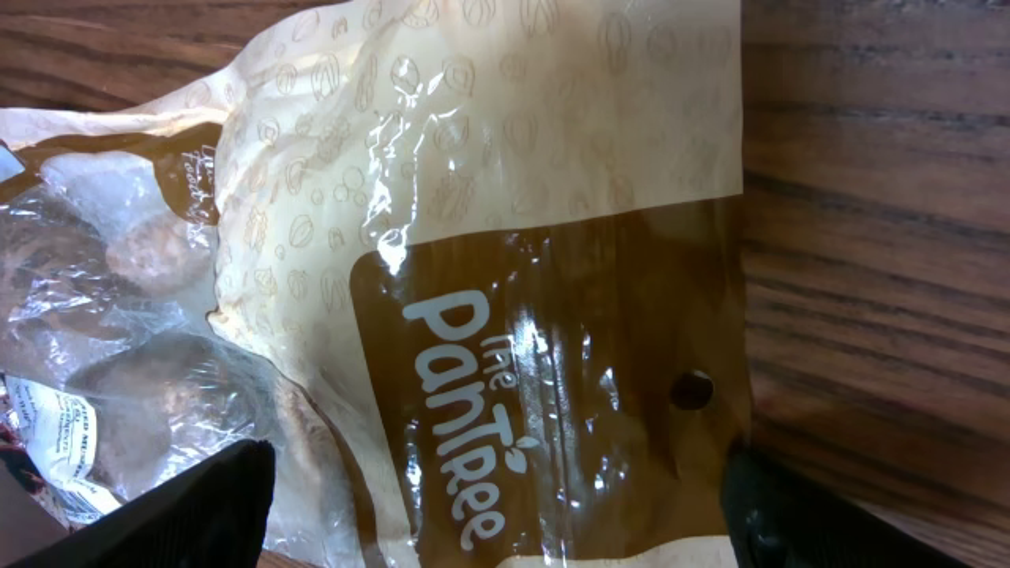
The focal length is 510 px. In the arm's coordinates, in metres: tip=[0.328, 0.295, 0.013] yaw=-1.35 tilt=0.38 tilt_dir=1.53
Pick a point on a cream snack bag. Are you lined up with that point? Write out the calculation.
Cream snack bag: at (478, 183)
Where the gripper would land: (499, 469)
Gap right in the image ≈ -0.003 m
Gap up in the image ≈ 0.052 m
Image right, in the arm's axes = (cos(yaw), sin(yaw)) = (cos(-1.35), sin(-1.35)) = (0.219, -0.976)
Image up, in the arm's axes = (-sin(yaw), cos(yaw)) = (0.976, 0.219)
Move = gap right × image right + gap up × image up = -0.003 × (0.219, -0.976) + 0.052 × (0.976, 0.219) = (0.050, 0.014) m
New position = tip + move = (0.328, 0.295) + (0.050, 0.014) = (0.378, 0.309) m
Length of the move = √(0.050² + 0.014²) = 0.052 m
Lined up (within 0.02 m)? 0.052 ≥ 0.02, so no
